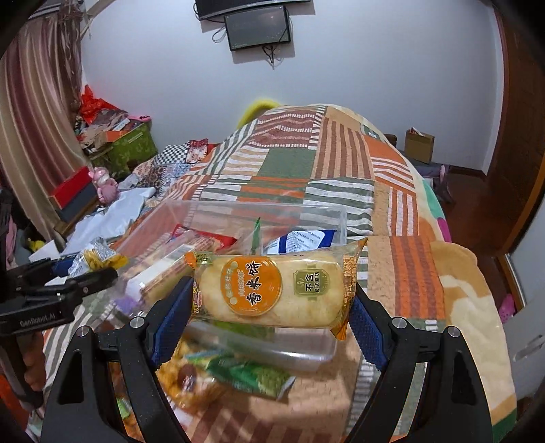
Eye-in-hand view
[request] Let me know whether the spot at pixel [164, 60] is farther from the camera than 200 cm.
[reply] no
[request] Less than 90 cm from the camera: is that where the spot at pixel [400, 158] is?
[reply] yes
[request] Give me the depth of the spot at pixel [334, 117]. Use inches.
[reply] Depth: 21.2 in.
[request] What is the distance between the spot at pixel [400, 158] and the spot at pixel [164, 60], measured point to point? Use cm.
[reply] My estimate is 166.8 cm.
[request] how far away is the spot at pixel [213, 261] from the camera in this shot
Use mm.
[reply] About 110 mm.
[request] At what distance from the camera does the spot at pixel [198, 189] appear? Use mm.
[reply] Its depth is about 411 mm.
